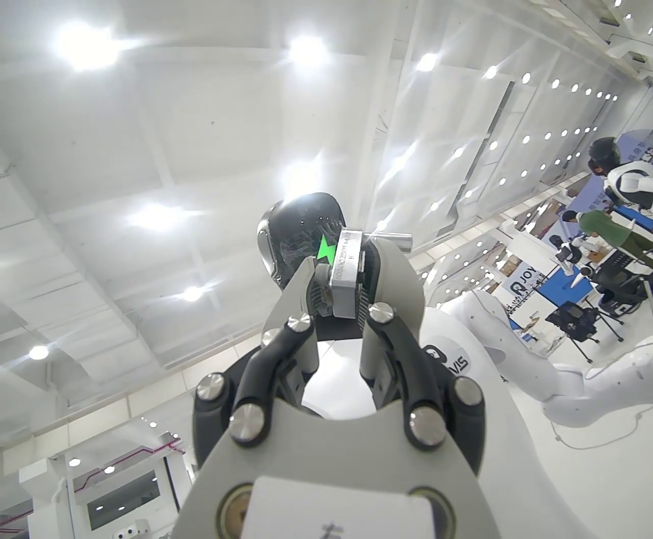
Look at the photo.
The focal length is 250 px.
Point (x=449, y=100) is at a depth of 3.64 meters.
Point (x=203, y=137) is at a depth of 2.57 meters.
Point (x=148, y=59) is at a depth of 2.01 meters.
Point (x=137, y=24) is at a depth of 1.83 meters.
